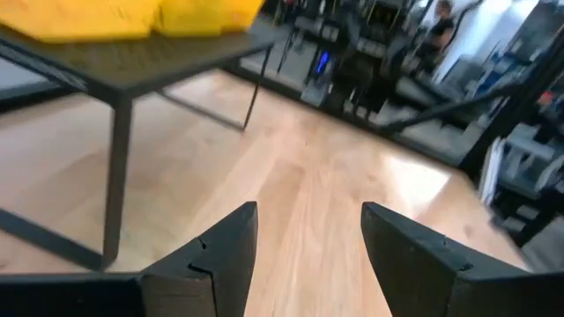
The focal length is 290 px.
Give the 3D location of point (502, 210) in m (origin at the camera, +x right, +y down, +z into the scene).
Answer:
(0.544, 0.121, 0.703)

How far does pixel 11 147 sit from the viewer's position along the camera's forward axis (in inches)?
11.30

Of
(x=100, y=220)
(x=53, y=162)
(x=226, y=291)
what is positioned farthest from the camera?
(x=53, y=162)

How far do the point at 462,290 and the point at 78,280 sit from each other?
2.52 inches

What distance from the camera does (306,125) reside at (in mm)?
610

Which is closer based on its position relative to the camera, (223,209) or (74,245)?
(74,245)

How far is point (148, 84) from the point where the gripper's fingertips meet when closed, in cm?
12.3

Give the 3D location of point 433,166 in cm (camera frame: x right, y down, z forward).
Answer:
(34.7, 1.3, 66.1)

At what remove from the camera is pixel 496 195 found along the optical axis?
0.699 m

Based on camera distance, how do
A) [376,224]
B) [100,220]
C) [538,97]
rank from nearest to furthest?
[376,224], [100,220], [538,97]

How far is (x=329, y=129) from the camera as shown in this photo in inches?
24.99

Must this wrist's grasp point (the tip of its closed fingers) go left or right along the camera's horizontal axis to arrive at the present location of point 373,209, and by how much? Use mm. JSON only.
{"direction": "right", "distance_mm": 20}

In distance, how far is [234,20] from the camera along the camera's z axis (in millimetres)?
370

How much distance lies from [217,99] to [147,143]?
0.720ft

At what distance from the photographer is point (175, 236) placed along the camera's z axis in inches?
10.50

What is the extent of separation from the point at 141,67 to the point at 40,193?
17.8 cm

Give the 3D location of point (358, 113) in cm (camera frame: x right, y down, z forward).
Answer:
(19.0, -12.4, 73.3)

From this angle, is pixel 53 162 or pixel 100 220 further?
pixel 53 162

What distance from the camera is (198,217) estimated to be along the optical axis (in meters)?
0.296

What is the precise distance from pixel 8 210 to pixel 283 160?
1.044ft

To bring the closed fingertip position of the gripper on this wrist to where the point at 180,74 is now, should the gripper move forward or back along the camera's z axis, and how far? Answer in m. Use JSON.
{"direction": "forward", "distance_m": 0.086}

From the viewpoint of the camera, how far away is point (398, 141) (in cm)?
70.1

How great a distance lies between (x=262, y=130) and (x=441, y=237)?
0.454 m

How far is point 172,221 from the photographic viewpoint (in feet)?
0.919

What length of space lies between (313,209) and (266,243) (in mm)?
99

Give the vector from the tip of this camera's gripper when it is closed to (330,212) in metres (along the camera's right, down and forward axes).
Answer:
(0.052, 0.050, 0.273)
